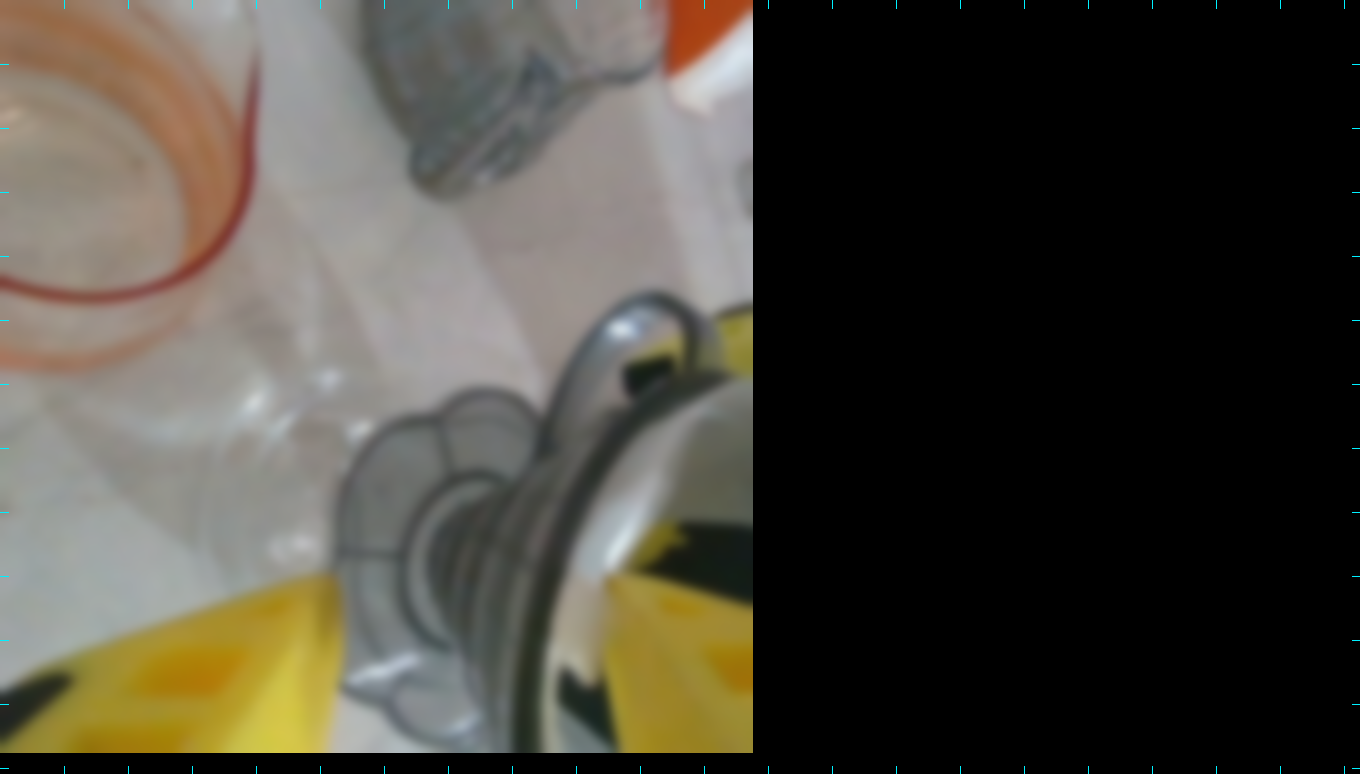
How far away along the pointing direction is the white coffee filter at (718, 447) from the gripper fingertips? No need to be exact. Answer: The white coffee filter at (718, 447) is 4 centimeters ahead.
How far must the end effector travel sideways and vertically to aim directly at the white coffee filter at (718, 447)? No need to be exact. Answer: The move is 5 centimeters right and 0 centimeters up.
